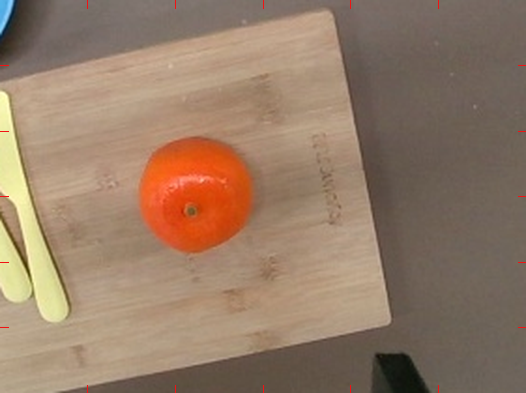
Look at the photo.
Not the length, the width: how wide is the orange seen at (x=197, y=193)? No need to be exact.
7 cm.

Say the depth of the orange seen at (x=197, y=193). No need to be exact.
46 cm.

